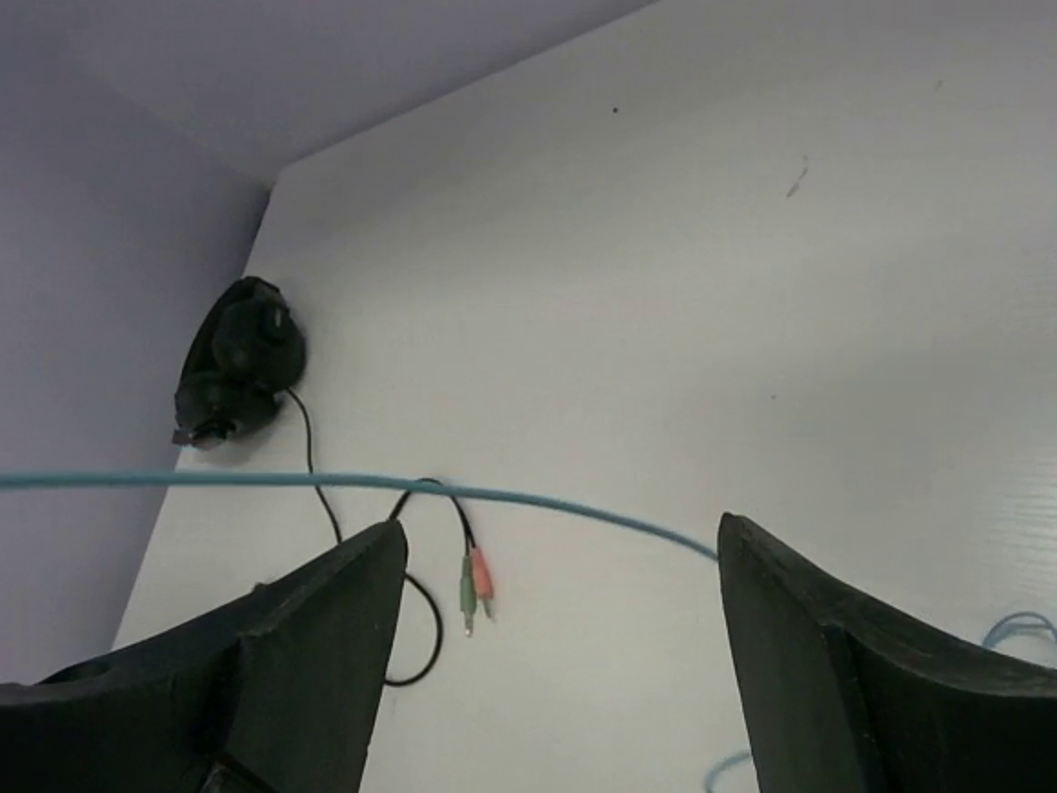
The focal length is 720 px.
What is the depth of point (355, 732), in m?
0.116
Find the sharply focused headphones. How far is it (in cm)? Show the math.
Pixel: (248, 353)
Edges: (192, 444), (283, 300)
Span in the image = sqrt((283 - 192)^2 + (444 - 300)^2) = 170 px
Actual span: about 15.2 cm
Depth = focal length * actual span / span in the image = 720 * 15.2 / 170 = 64.4 cm
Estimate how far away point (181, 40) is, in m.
0.666
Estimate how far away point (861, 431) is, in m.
0.319
